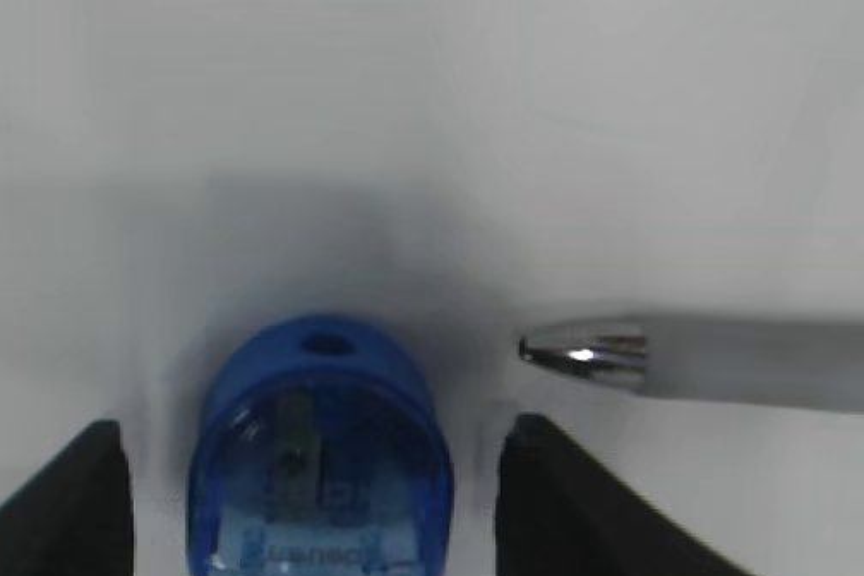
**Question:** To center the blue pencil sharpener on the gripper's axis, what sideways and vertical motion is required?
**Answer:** Right: 0.0 in, then down: 0.1 in.

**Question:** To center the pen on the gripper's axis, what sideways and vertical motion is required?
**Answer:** Right: 2.2 in, then up: 0.5 in.

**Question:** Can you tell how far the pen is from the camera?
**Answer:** ~4.7 in.

